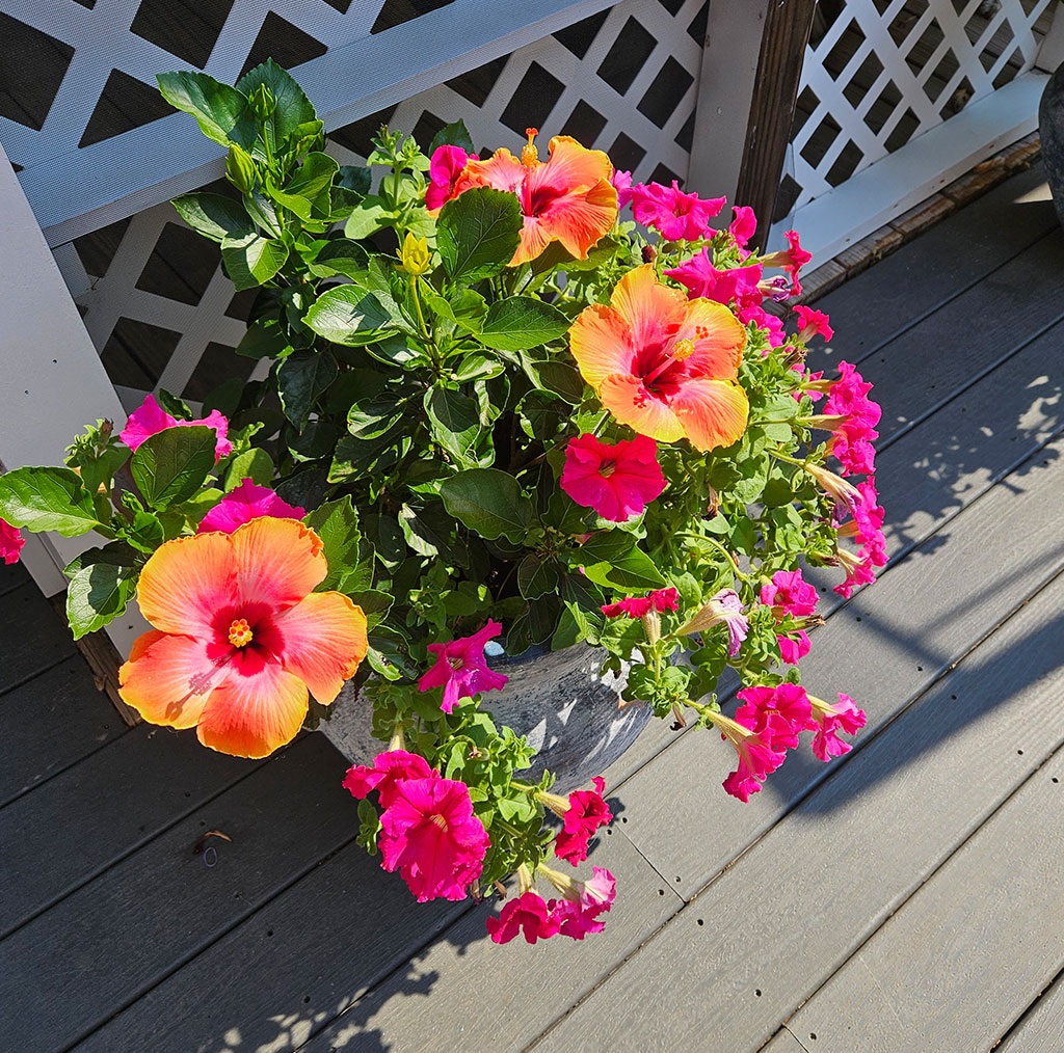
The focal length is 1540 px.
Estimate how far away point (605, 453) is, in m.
0.959
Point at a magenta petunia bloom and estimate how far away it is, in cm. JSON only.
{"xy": [432, 837], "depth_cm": 99.4}
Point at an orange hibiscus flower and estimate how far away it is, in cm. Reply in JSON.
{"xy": [241, 638], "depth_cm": 87.5}
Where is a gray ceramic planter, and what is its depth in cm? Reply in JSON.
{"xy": [534, 711], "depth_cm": 116.3}
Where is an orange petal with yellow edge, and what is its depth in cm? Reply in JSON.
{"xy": [322, 642], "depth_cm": 88.5}
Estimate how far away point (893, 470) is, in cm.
167.3
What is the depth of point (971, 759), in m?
1.435
